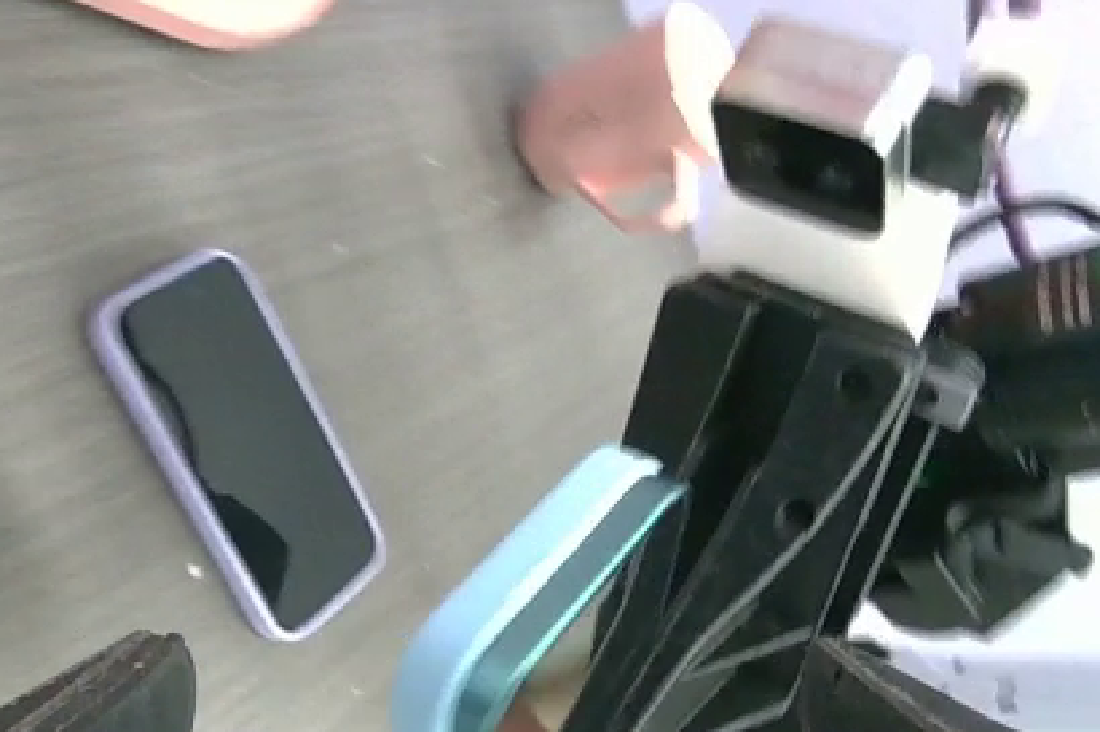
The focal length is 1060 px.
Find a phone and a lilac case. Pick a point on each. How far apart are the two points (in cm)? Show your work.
Phone: pixel (197, 355), depth ≈ 40.4 cm
Lilac case: pixel (105, 323), depth ≈ 37.5 cm
Difference across the image ≈ 2.5 cm
Depth difference = 40.4 - 37.5 = 2.9 cm
Distance = sqrt(difference across the image^2 + depth difference^2) = sqrt(2.5^2 + 2.9^2) = 3.8 cm
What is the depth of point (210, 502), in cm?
40.3
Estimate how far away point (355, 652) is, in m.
0.468
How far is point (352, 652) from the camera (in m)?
0.466
